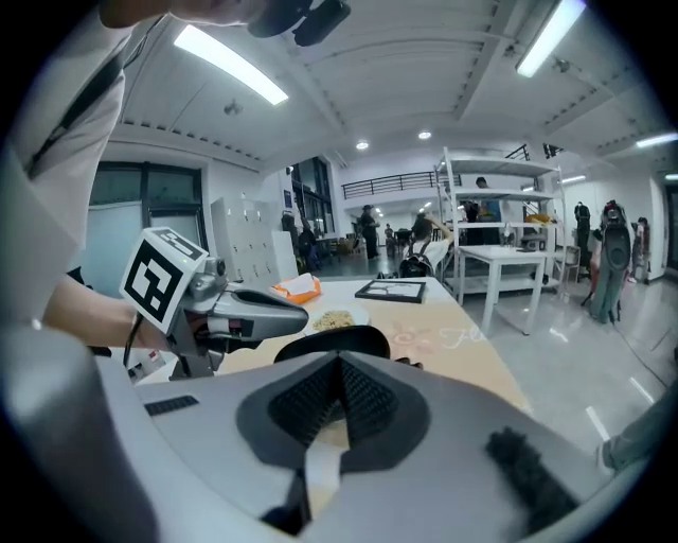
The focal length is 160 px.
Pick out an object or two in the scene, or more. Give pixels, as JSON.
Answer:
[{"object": "dark hump", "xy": [328, 342]}]

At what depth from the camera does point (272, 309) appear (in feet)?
0.466

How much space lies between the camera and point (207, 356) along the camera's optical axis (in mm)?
124

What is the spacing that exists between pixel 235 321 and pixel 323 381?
0.093 metres

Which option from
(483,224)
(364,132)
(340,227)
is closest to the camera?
(483,224)

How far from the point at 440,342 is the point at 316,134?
3166 mm

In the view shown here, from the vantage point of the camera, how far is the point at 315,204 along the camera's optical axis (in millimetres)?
4252

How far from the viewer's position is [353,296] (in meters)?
0.501

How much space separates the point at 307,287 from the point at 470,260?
9.008 feet

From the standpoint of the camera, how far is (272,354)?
0.263 metres

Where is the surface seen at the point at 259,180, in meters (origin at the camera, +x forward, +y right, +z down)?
(2.789, -1.708, -1.887)

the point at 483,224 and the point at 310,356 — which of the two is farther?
the point at 483,224

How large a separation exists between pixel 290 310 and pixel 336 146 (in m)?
3.023

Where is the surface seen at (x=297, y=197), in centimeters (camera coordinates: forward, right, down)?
(380.5, -116.3, -193.2)

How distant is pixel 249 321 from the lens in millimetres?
126

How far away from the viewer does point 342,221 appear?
14.172 ft

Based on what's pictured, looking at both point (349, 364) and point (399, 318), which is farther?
point (399, 318)

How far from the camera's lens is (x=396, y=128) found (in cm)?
190.8
